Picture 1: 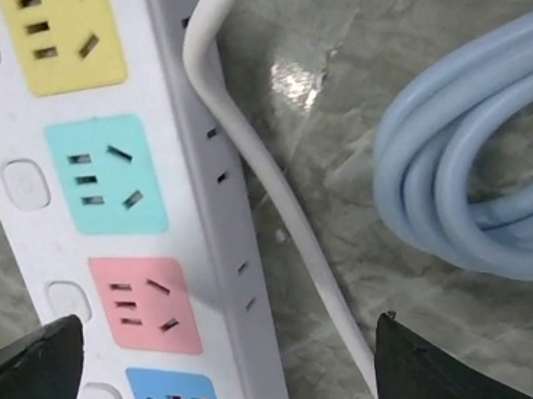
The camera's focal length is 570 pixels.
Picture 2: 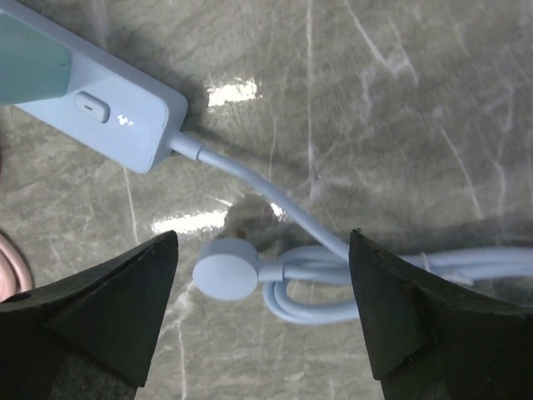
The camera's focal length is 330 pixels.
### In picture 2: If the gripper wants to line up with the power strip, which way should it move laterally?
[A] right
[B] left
[B] left

